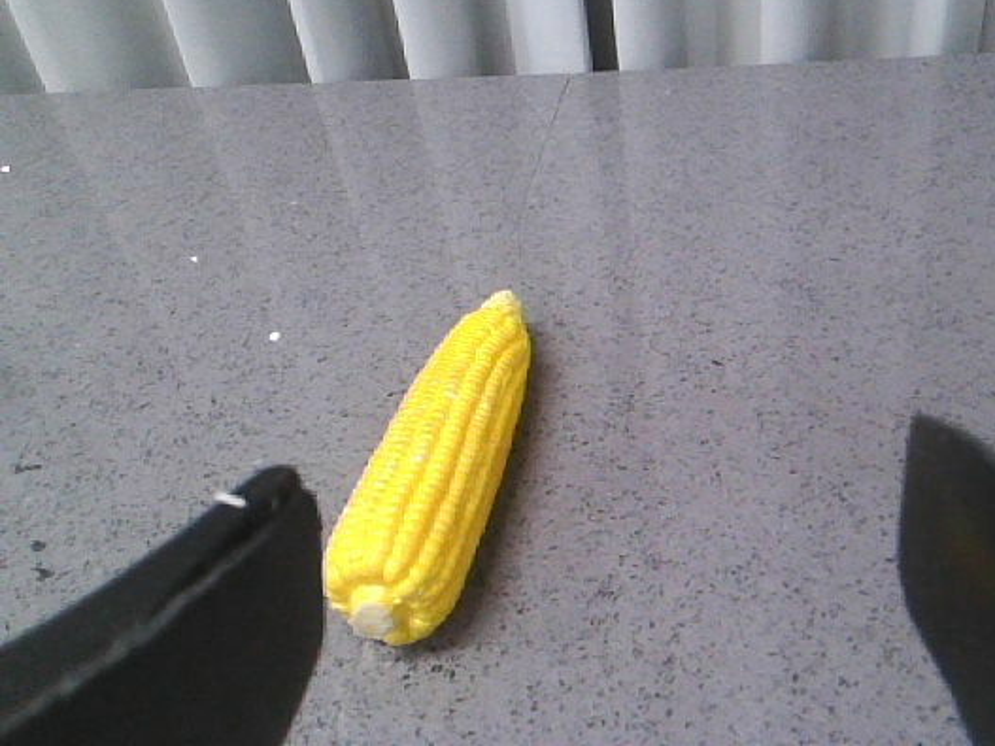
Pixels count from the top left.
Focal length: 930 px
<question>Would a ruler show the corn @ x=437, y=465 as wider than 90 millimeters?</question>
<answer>No.</answer>
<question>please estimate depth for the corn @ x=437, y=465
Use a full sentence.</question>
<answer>In camera coordinates, the corn @ x=437, y=465 has a depth of 336 millimeters.</answer>
